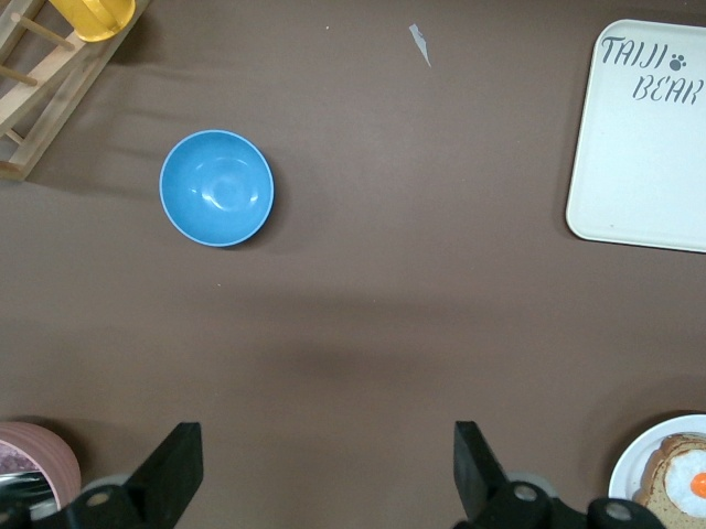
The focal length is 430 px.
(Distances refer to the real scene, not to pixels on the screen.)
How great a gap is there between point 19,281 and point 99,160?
20.1 cm

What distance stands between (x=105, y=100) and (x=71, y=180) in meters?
0.112

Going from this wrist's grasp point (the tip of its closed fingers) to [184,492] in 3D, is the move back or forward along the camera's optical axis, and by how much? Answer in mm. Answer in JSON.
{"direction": "back", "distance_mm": 29}

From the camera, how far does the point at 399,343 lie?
1.878ft

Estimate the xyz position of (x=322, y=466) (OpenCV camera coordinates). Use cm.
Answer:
(-4.8, 27.8, 59.8)

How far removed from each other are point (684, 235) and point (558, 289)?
0.563 feet

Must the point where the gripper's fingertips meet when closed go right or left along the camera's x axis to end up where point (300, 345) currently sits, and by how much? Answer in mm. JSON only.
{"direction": "left", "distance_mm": 65}

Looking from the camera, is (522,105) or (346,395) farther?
(346,395)

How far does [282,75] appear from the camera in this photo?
1.736 ft

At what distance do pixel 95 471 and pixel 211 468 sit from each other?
168 millimetres

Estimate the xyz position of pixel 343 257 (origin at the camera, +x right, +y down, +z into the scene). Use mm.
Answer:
(-17, -16, 558)

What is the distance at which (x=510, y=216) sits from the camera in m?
0.548

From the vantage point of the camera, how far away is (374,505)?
1.984 feet

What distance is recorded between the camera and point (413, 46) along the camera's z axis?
20.59 inches

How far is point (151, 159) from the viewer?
0.545m

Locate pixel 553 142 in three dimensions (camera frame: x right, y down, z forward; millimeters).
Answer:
(248, -160, 535)

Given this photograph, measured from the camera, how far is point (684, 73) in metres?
0.519

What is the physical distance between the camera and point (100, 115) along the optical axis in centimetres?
53.9

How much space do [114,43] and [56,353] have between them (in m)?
0.413

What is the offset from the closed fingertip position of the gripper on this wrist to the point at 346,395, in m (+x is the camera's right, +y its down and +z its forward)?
(-0.003, 0.110, 0.419)

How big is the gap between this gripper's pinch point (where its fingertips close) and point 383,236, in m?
0.406

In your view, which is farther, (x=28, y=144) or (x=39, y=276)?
(x=39, y=276)

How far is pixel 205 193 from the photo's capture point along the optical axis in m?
0.538

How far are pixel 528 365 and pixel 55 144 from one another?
2.245ft

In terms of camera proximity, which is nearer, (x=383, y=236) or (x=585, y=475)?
(x=383, y=236)
